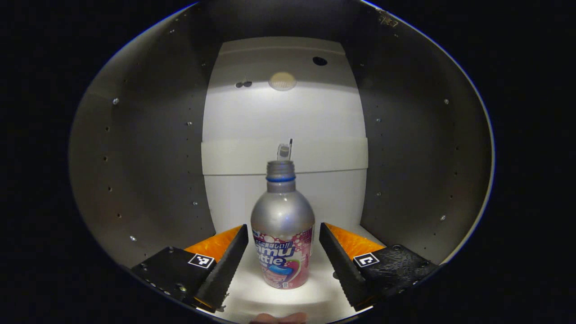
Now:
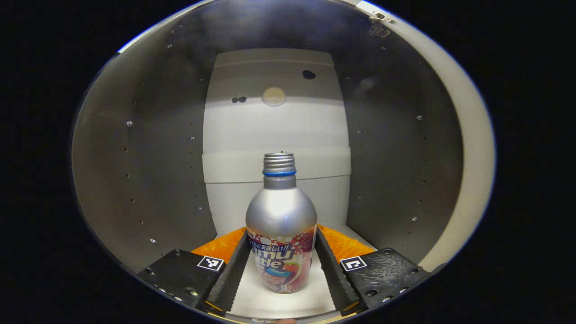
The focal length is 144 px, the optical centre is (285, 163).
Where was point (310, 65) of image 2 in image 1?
[320, 52]
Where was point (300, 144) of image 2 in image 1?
[311, 132]
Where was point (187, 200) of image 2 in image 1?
[181, 192]
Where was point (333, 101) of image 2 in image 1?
[347, 88]
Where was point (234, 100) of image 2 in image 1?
[238, 84]
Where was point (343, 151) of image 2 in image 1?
[358, 142]
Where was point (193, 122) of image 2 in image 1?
[192, 107]
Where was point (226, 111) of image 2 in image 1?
[230, 96]
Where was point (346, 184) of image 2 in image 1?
[361, 179]
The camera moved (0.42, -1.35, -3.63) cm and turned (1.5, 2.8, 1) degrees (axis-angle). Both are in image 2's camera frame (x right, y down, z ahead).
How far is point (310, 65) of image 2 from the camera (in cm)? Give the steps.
In image 1: (320, 52)
Lens distortion: too large to triangulate
Depth by eye ≈ 30.7 cm
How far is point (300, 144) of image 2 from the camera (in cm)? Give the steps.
In image 1: (311, 132)
Lens distortion: small
Corrected for the turn = (311, 132) rotated by (-1.5, -2.8, -1) degrees = (303, 136)
Shift in y = 136 - 144 = -8 px, too small to triangulate
Depth by eye ≈ 29.4 cm
